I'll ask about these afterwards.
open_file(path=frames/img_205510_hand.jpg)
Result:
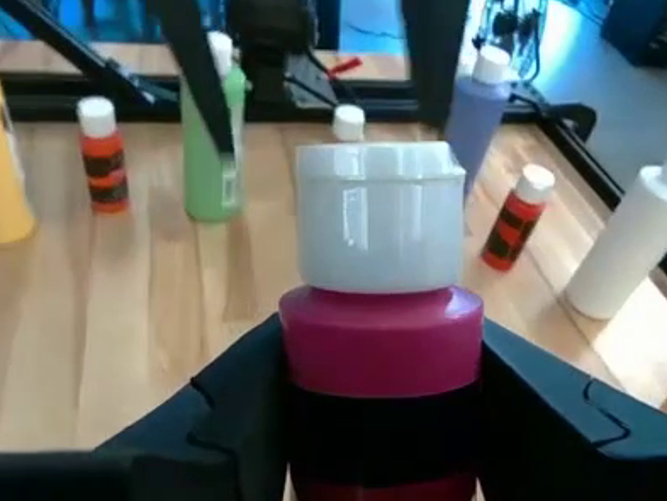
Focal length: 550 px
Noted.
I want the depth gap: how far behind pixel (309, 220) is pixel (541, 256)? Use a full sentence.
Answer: The offset in depth of pixel (541, 256) relative to pixel (309, 220) is 17.8 inches.
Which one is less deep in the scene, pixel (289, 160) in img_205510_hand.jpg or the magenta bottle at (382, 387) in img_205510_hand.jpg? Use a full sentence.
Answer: Between pixel (289, 160) in img_205510_hand.jpg and the magenta bottle at (382, 387) in img_205510_hand.jpg, the one that comes first in depth is the magenta bottle at (382, 387) in img_205510_hand.jpg.
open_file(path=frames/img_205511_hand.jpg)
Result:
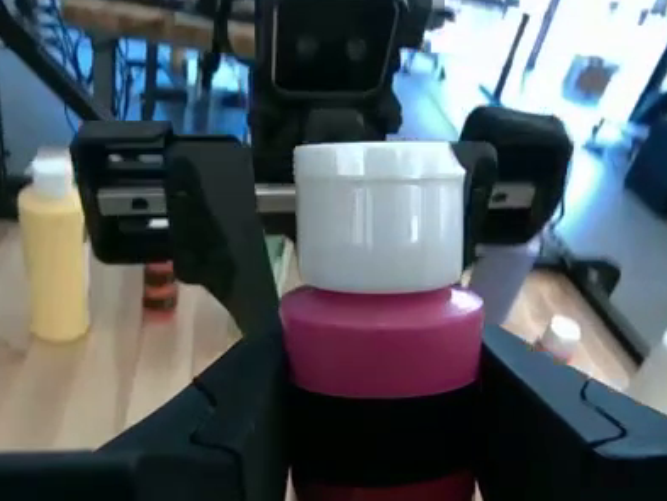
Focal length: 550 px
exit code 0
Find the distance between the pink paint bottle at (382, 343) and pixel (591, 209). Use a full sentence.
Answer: The actual distance between the pink paint bottle at (382, 343) and pixel (591, 209) is close to 134.0 inches.
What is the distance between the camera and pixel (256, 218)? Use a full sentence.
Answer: The camera sees pixel (256, 218) at a depth of 6.8 inches.
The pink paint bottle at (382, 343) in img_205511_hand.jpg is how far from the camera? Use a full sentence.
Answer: The camera is separated from the pink paint bottle at (382, 343) in img_205511_hand.jpg by 3.0 inches.
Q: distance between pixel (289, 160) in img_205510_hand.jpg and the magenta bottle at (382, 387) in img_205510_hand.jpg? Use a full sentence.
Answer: The straight-line distance between pixel (289, 160) in img_205510_hand.jpg and the magenta bottle at (382, 387) in img_205510_hand.jpg is 20.8 inches.
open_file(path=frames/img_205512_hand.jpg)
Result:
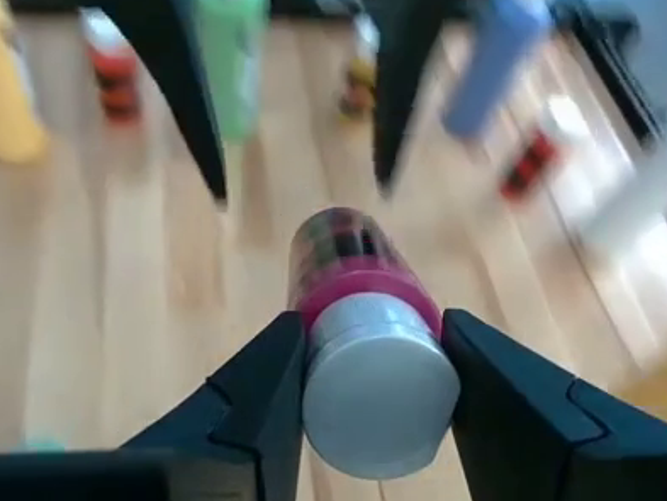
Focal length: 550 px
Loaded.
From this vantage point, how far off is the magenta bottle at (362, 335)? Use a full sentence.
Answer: Seen from the camera, the magenta bottle at (362, 335) lies at a depth of 3.5 inches.
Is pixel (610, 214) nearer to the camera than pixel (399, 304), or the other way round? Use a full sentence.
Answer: Depth-wise, of pixel (399, 304) and pixel (610, 214), the nearer is pixel (399, 304).
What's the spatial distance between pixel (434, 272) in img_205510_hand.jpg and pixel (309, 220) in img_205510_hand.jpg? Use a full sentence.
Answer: Measured in 3D, the distance from pixel (434, 272) in img_205510_hand.jpg to pixel (309, 220) in img_205510_hand.jpg is 0.8 inches.
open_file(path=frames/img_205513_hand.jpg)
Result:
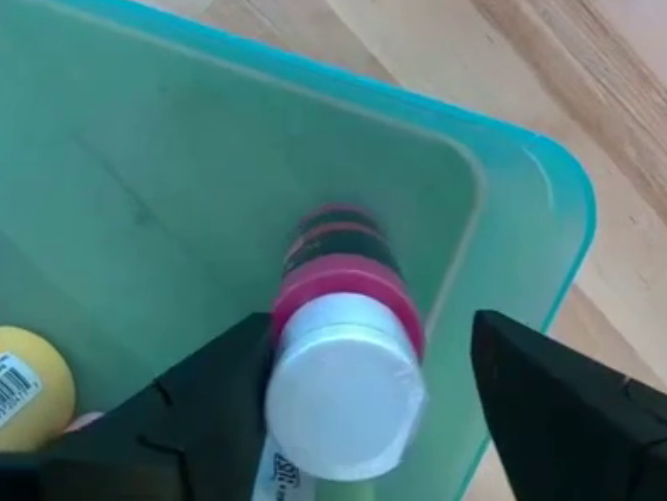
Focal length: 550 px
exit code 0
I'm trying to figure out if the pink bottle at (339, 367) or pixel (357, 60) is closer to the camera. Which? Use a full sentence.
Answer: Comparing how far the pink bottle at (339, 367) and pixel (357, 60) are from the camera, the nearer is the pink bottle at (339, 367).
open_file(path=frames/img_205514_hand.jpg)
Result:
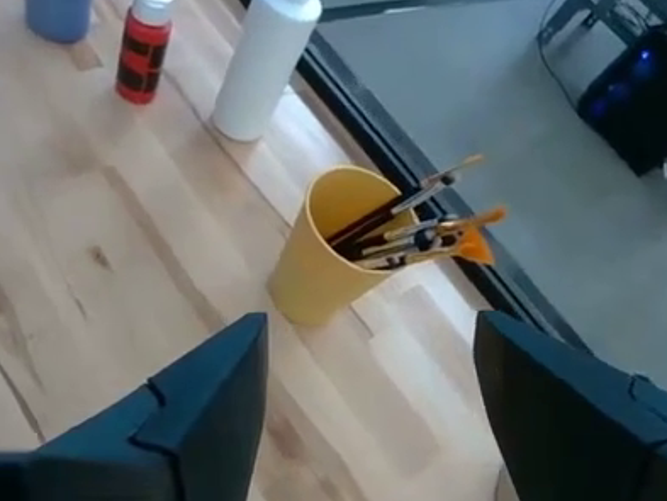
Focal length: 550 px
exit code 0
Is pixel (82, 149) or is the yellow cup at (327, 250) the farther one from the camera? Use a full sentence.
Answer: Of the pair pixel (82, 149) and the yellow cup at (327, 250), the one farther out is pixel (82, 149).
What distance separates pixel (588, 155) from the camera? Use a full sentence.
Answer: The estimated depth of pixel (588, 155) from the camera is 96.3 inches.
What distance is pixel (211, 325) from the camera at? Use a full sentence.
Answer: Relative to the camera, pixel (211, 325) sits at a depth of 15.2 inches.
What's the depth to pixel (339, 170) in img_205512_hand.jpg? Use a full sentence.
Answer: Pixel (339, 170) in img_205512_hand.jpg is at a depth of 19.6 inches.
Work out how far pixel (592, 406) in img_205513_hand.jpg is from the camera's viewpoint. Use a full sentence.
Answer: Along the camera's viewing axis, pixel (592, 406) in img_205513_hand.jpg is 2.7 inches out.
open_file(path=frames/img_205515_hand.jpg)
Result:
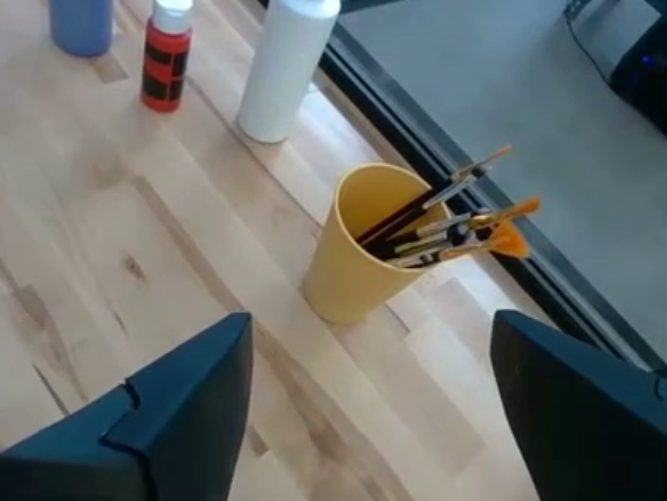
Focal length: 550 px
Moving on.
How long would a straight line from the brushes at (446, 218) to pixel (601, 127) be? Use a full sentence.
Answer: The distance of the brushes at (446, 218) from pixel (601, 127) is about 90.2 inches.
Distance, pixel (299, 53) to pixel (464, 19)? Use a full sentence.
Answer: Measured in 3D, the distance from pixel (299, 53) to pixel (464, 19) is 88.3 inches.
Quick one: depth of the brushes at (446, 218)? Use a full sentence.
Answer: From where the picture was taken, the brushes at (446, 218) are about 13.4 inches away.
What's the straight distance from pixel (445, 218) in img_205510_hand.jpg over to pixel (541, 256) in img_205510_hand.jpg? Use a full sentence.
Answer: The distance of pixel (445, 218) in img_205510_hand.jpg from pixel (541, 256) in img_205510_hand.jpg is about 19.3 inches.
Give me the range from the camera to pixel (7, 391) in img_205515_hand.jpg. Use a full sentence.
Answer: In camera coordinates, pixel (7, 391) in img_205515_hand.jpg has a depth of 12.5 inches.
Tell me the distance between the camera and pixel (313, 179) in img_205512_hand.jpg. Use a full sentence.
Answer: In camera coordinates, pixel (313, 179) in img_205512_hand.jpg has a depth of 19.2 inches.
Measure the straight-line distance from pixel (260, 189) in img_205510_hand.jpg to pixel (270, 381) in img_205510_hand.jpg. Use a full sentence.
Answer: The distance from pixel (260, 189) in img_205510_hand.jpg to pixel (270, 381) in img_205510_hand.jpg is 19.0 inches.
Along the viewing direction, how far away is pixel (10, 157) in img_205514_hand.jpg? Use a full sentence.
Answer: As far as I can tell, pixel (10, 157) in img_205514_hand.jpg is 15.3 inches from the camera.
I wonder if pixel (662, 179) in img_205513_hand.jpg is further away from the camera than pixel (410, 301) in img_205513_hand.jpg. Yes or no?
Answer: yes
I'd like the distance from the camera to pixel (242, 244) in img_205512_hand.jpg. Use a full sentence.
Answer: The z-distance from the camera to pixel (242, 244) in img_205512_hand.jpg is 17.4 inches.
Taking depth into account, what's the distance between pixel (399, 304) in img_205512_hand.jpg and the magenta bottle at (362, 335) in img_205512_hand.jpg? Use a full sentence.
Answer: The direct distance between pixel (399, 304) in img_205512_hand.jpg and the magenta bottle at (362, 335) in img_205512_hand.jpg works out to 0.7 inches.
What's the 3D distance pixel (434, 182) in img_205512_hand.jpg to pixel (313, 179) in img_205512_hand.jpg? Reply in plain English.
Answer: Straight-line distance, pixel (434, 182) in img_205512_hand.jpg to pixel (313, 179) in img_205512_hand.jpg: 4.4 inches.
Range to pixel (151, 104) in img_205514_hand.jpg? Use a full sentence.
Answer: The distance from the camera to pixel (151, 104) in img_205514_hand.jpg comes out to 18.3 inches.
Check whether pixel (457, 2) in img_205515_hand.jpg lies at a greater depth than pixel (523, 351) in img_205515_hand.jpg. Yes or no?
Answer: yes
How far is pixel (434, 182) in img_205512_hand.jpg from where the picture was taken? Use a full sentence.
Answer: Seen from the camera, pixel (434, 182) in img_205512_hand.jpg lies at a depth of 20.1 inches.
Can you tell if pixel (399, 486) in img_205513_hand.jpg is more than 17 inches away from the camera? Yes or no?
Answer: no
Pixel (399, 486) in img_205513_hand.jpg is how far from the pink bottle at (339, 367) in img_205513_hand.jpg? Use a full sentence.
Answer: The pink bottle at (339, 367) in img_205513_hand.jpg and pixel (399, 486) in img_205513_hand.jpg are 5.5 inches apart.
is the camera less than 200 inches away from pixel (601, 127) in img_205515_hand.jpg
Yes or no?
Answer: yes
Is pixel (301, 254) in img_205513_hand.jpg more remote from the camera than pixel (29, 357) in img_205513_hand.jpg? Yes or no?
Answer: no
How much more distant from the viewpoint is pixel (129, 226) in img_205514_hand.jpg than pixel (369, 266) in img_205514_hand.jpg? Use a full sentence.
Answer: Compared with pixel (369, 266) in img_205514_hand.jpg, pixel (129, 226) in img_205514_hand.jpg is farther from the lens by 2.3 inches.
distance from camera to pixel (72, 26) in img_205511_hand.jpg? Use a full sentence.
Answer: The camera is separated from pixel (72, 26) in img_205511_hand.jpg by 57.3 inches.
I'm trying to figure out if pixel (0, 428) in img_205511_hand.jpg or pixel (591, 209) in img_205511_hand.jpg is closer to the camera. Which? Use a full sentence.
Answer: Of pixel (0, 428) in img_205511_hand.jpg and pixel (591, 209) in img_205511_hand.jpg, nearest the camera position is pixel (0, 428) in img_205511_hand.jpg.
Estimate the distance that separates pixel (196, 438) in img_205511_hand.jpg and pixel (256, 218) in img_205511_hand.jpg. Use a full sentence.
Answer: Measured point to point, pixel (196, 438) in img_205511_hand.jpg and pixel (256, 218) in img_205511_hand.jpg are 4.6 inches apart.
